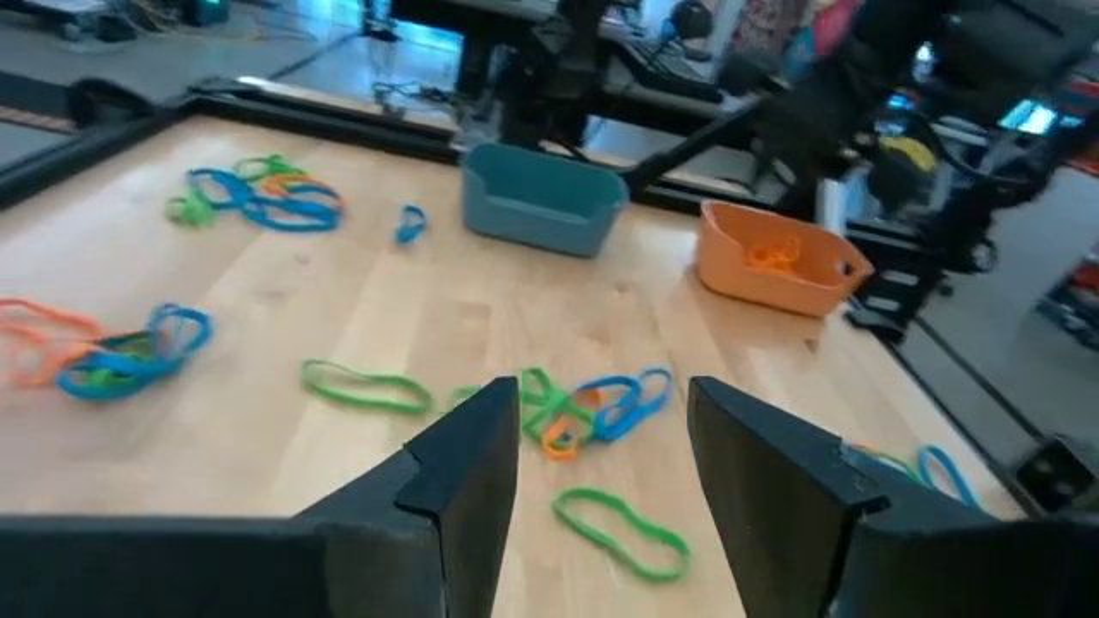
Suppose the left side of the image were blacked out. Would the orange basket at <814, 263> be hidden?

No.

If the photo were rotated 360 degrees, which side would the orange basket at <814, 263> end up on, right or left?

Right.

